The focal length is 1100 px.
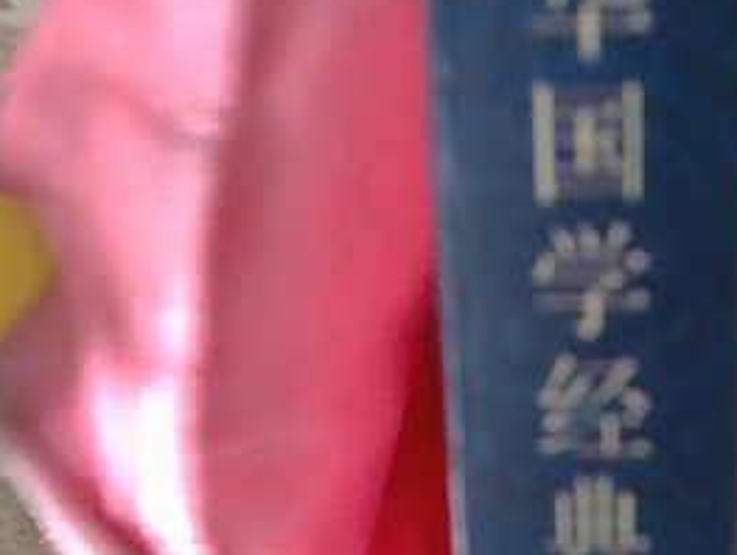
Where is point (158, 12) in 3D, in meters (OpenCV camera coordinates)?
(-0.032, -0.041, 0.190)

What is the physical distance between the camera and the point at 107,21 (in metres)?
0.196

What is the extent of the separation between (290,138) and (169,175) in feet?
0.065

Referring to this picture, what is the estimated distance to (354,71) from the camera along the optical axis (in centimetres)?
18.9

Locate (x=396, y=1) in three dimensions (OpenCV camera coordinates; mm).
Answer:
(6, -45, 190)

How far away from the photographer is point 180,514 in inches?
7.43

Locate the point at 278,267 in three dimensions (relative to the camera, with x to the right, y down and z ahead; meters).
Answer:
(-0.014, -0.001, 0.188)

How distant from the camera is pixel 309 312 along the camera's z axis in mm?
191

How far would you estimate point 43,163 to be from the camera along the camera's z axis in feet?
0.659

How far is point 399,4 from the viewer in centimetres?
19.1

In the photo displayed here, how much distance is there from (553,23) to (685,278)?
11mm

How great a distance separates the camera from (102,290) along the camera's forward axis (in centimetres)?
19.7

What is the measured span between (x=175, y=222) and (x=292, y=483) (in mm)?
48

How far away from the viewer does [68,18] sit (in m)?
0.201

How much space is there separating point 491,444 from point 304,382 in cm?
14.9

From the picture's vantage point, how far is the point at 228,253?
0.184 meters
